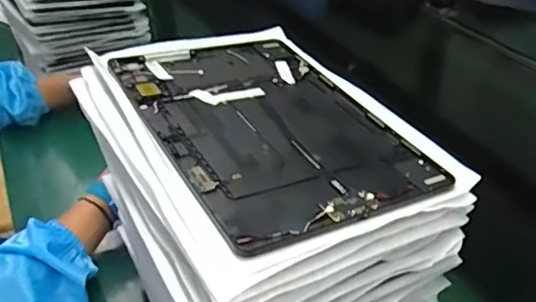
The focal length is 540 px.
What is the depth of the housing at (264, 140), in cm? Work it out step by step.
Edges: (108, 60), (453, 182)
Actual size ~ 28.2 cm
Size in pixels = sqrt((453 - 108)**2 + (182 - 60)**2) = 366 px
Distance from the camera = focal length * actual size / size in pixels = 540 * 28.2 / 366 = 41.6 cm
